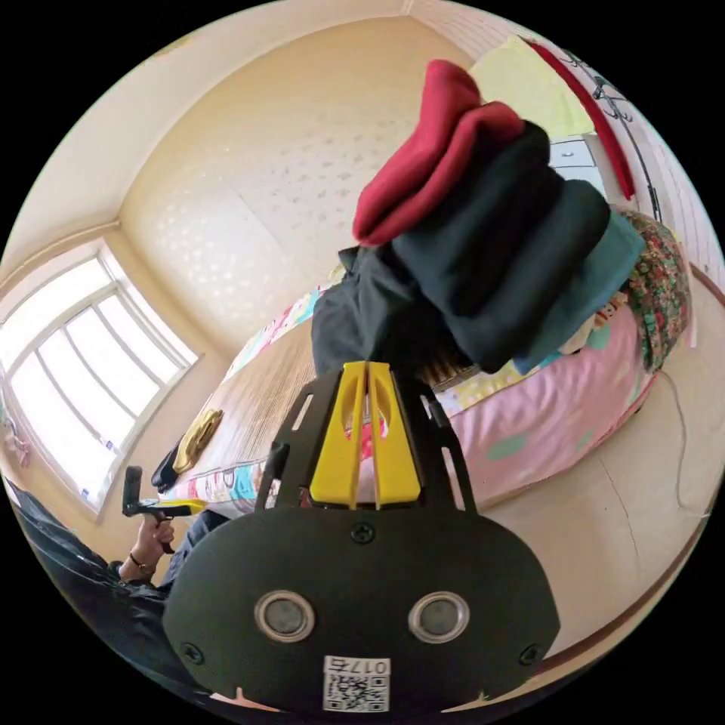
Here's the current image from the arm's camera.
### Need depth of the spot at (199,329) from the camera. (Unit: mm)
2436mm

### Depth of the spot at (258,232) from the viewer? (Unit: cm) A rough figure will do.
180cm

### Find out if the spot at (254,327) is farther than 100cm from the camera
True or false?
true

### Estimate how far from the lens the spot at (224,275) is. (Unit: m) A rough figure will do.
2.05m

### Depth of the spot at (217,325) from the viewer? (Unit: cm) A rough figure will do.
244cm

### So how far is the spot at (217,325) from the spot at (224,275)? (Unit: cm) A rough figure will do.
73cm

